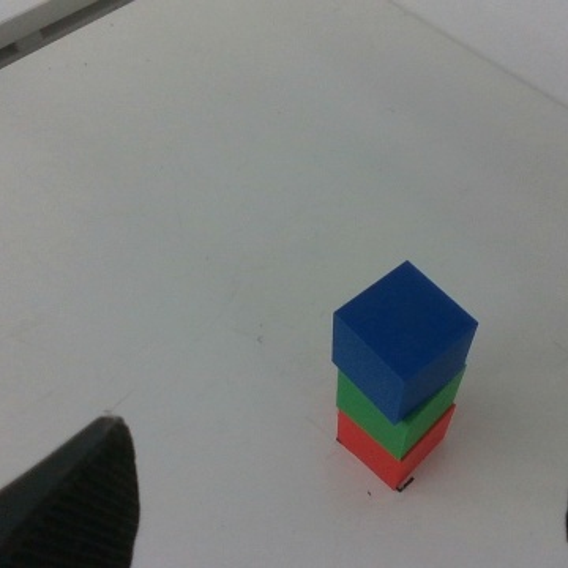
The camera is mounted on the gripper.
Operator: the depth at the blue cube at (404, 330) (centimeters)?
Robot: 33.8
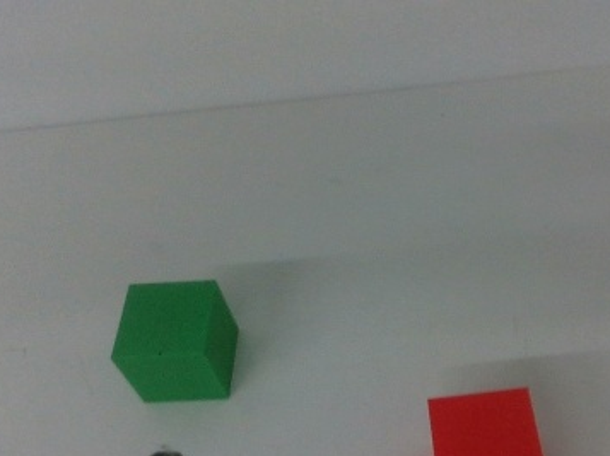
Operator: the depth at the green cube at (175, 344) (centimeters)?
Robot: 41.1
